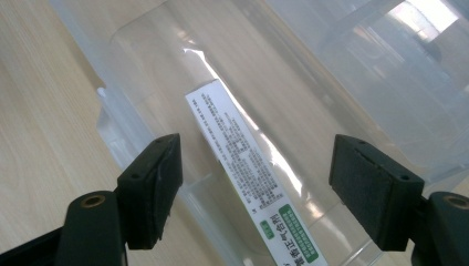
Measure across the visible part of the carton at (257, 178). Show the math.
Physical size ≈ 2.5 cm
Endpoints: (236, 191), (271, 171)
Size in the image = √((271 − 236)² + (191 − 171)²) = 40 px
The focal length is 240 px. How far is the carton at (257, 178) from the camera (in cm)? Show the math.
Distance from the camera = focal length × physical size ÷ size in the image = 240 × 2.5 ÷ 40 = 15.0 cm
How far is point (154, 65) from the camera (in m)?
0.277
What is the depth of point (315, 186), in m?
0.249
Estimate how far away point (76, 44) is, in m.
0.283
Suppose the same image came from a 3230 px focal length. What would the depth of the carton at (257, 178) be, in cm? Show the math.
Distance from the camera = focal length × physical size ÷ size in the image = 3230 × 2.5 ÷ 40 = 201.9 cm
